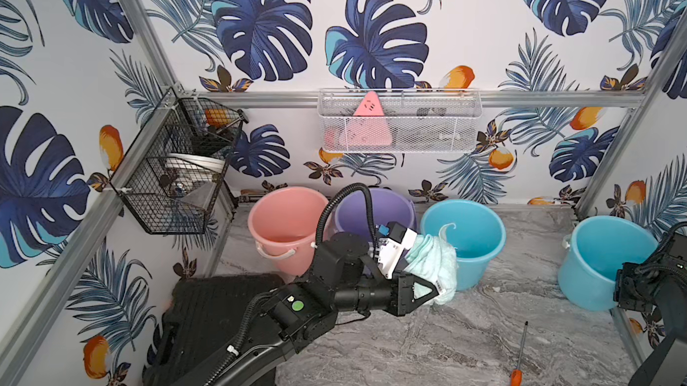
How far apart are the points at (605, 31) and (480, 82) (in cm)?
28.6
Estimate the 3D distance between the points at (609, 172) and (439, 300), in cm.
80.5
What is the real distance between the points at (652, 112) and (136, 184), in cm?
123.5
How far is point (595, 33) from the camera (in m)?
0.83
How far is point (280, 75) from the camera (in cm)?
91.7
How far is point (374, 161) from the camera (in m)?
1.13
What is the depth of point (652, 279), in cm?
64.8
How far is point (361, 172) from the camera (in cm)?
117.8
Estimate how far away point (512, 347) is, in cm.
93.4
